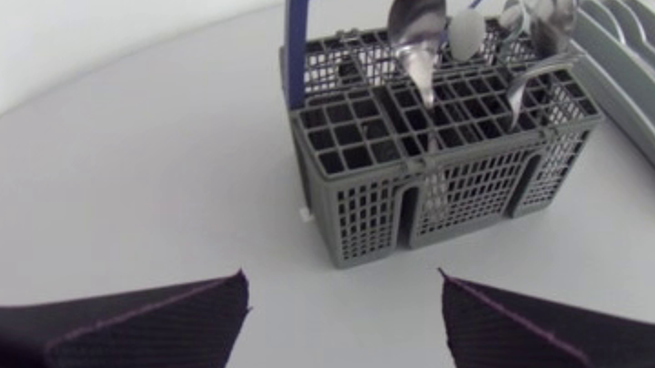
Query: Give me the depth of the surface at 253,367. Tell me briefly.
Result: 284 mm.
Query: What distance is the surface at 40,26 from the camera at? Tell me briefly.
Result: The camera is 456 mm from the surface at 40,26.
Query: Say the depth of the surface at 610,112. Tell me briefly.
Result: Its depth is about 405 mm.
Query: distance from camera to the surface at 604,172? Tell me briefly.
Result: 367 mm, roughly.
